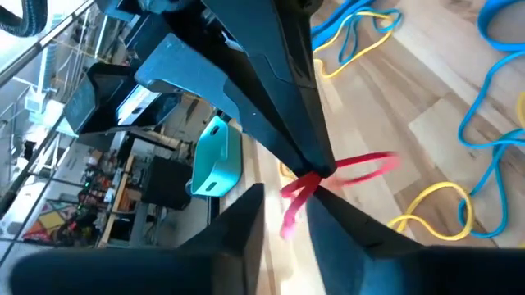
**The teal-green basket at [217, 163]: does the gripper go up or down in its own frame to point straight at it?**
Down.

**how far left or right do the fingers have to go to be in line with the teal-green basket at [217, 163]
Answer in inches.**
Left by 3.6 inches.

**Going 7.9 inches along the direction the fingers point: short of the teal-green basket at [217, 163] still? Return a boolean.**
True

